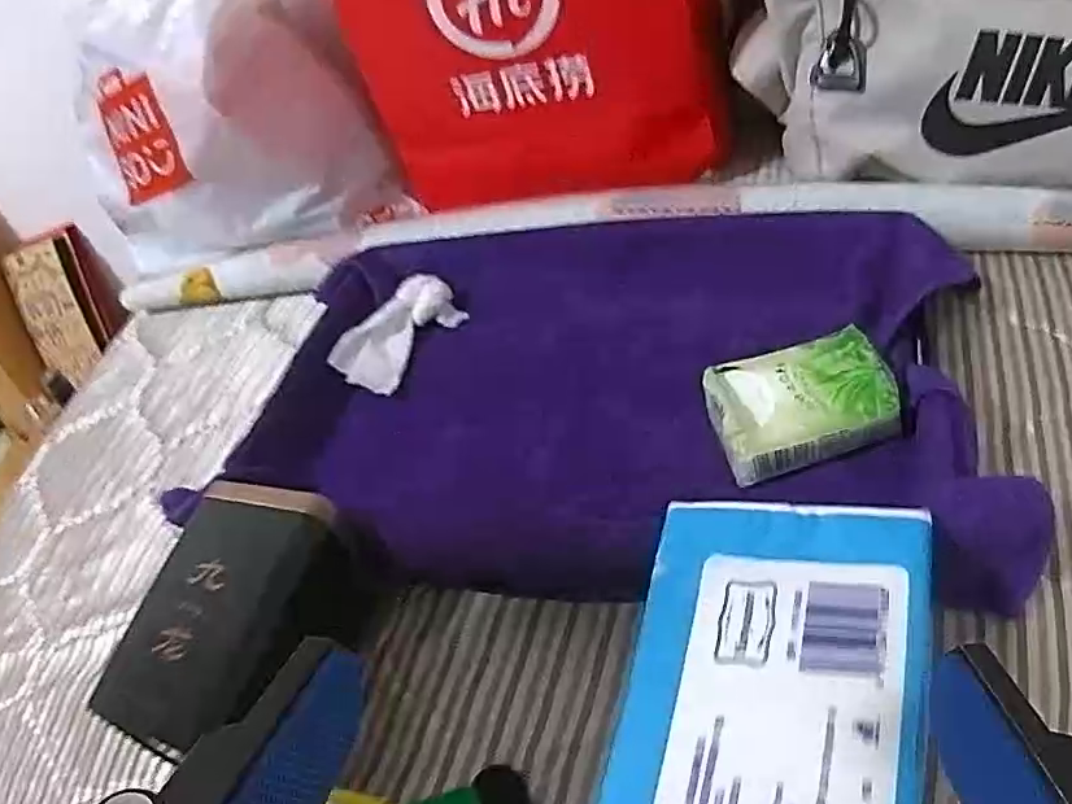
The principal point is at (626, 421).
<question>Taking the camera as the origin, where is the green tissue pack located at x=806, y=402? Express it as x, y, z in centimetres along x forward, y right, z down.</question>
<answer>(32.7, 6.6, -1.3)</answer>
